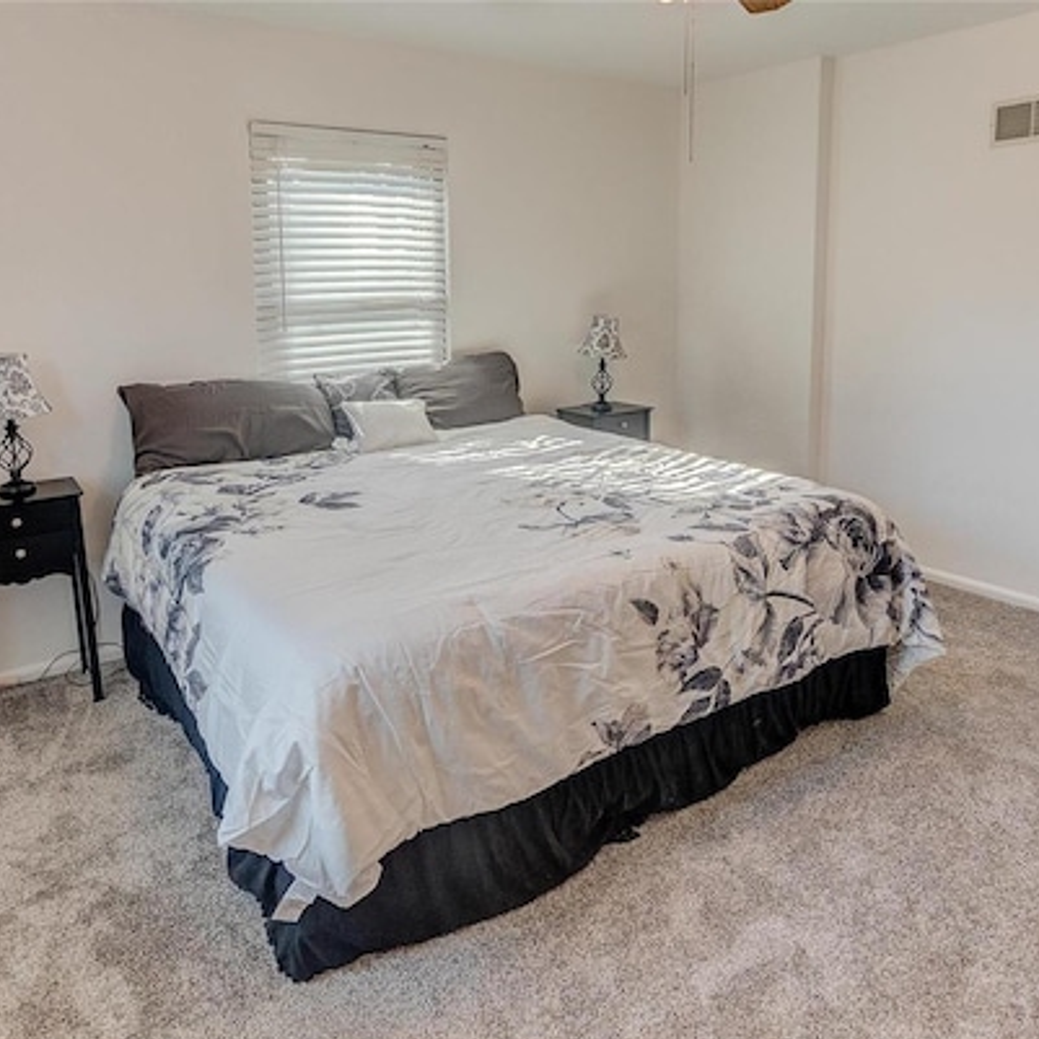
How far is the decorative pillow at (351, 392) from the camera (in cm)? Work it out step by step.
Endpoints: (314, 383), (397, 383)
True span ≈ 32.4 cm
Span in pixels = 397 - 314 = 83 px
Focal length ≈ 1000 px
Depth = focal length * true span / span in pixels = 1000 * 32.4 / 83 = 390.4 cm
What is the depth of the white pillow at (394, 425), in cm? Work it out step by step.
Endpoints: (350, 440), (437, 435)
True span ≈ 32.4 cm
Span in pixels = sqrt((437 - 350)^2 + (440 - 435)^2) = 87 px
Depth = focal length * true span / span in pixels = 1000 * 32.4 / 87 = 372.4 cm
